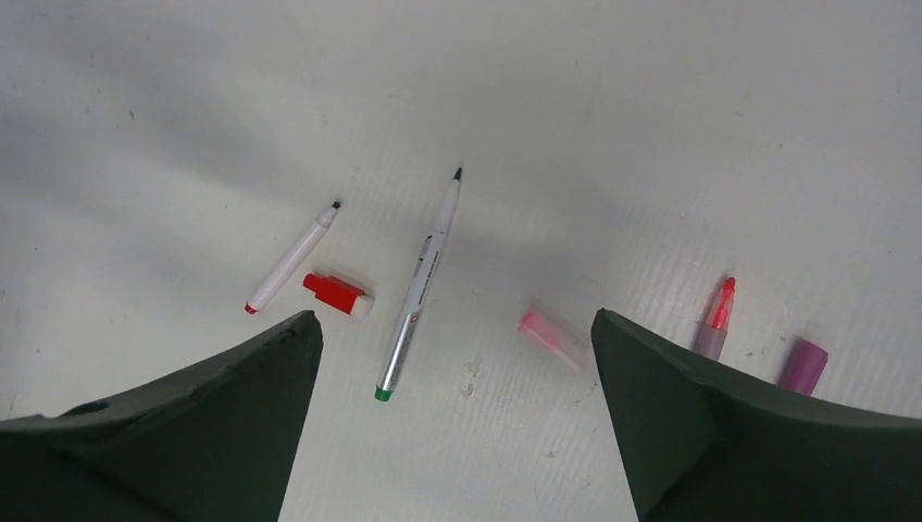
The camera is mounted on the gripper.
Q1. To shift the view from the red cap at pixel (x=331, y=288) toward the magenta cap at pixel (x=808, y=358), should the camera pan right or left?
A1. right

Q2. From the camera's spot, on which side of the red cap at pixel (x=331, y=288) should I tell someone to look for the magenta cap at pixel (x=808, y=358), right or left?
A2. right

